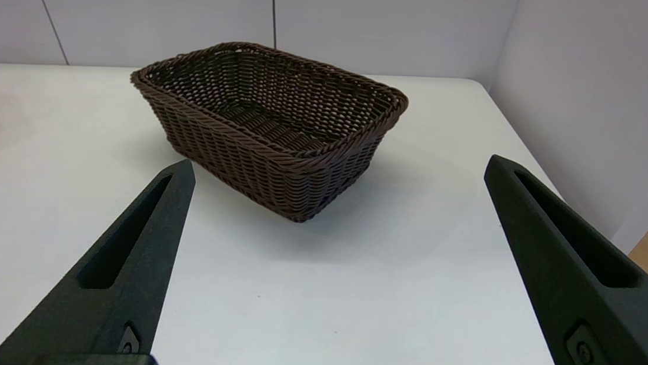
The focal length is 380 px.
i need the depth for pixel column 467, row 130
About 55 cm.
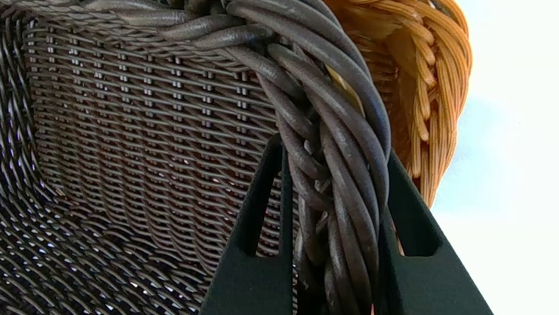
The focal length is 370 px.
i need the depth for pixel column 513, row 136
About 23 cm.
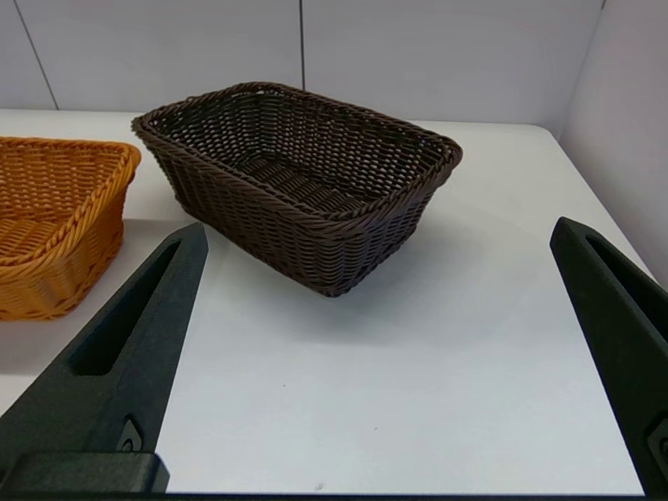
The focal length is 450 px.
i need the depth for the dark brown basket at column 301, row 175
About 54 cm.
